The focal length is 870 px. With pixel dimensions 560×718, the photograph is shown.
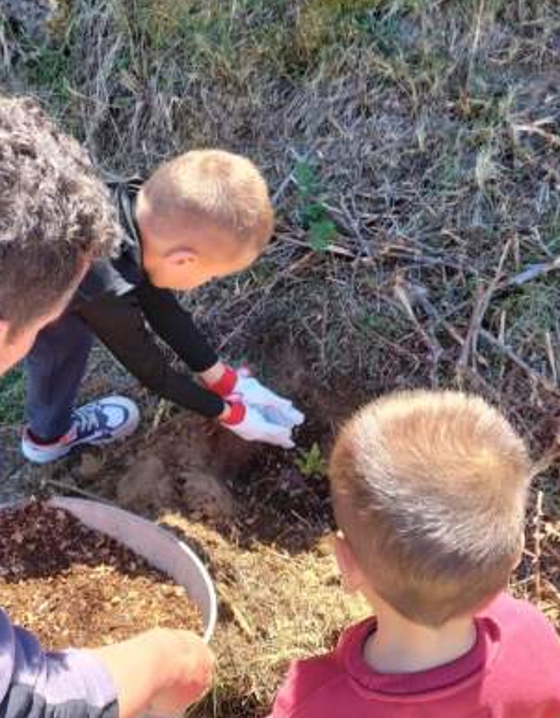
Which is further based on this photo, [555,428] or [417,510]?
[555,428]

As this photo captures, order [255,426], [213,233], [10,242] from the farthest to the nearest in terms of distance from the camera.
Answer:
1. [255,426]
2. [213,233]
3. [10,242]

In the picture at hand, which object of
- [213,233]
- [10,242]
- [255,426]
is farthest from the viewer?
[255,426]

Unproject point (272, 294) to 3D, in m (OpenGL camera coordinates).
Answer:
(-0.02, 0.19, -2.62)

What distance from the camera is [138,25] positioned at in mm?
2693

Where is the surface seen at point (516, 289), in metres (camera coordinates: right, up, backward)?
(0.66, 0.19, -2.50)

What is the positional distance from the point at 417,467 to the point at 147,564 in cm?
87

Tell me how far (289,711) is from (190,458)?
1.26m

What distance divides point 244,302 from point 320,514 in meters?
0.68

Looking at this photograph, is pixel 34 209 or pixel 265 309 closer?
pixel 34 209

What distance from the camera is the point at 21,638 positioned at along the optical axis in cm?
120

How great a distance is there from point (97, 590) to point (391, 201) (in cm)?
144

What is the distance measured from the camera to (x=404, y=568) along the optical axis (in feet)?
3.75

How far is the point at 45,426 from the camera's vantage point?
2423 millimetres

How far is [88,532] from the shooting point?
6.10ft

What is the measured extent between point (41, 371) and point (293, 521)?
0.79 meters

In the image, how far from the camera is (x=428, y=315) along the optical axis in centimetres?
249

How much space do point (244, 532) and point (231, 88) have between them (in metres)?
1.34

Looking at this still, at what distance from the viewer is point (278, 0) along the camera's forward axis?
2.63 m

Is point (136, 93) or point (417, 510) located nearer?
point (417, 510)

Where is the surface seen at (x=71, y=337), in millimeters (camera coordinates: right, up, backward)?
(-542, 56, -2243)

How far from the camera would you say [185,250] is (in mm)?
1981

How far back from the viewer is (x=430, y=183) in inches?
102
